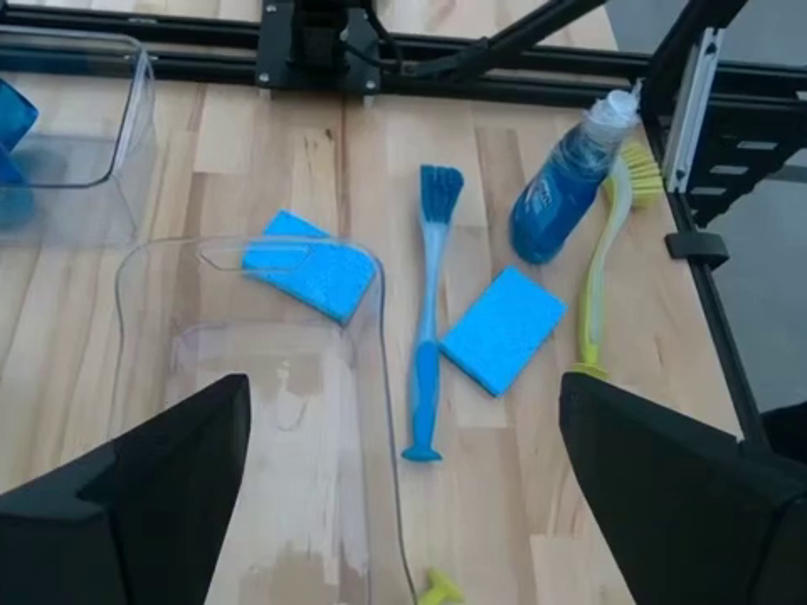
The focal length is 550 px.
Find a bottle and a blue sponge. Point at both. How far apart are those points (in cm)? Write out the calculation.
Bottle: pixel (555, 199), depth ≈ 43.6 cm
Blue sponge: pixel (493, 341), depth ≈ 44.4 cm
Difference in the image plane ≈ 12.5 cm
Depth difference = 44.4 - 43.6 = 0.8 cm
Total distance = √(difference in the image plane² + depth difference²) = √(12.5² + 0.8²) = 12.5 cm
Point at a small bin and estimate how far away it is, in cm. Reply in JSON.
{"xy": [84, 152], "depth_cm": 50.5}
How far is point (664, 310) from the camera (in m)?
0.492
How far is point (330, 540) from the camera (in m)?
0.379
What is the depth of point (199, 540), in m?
0.081
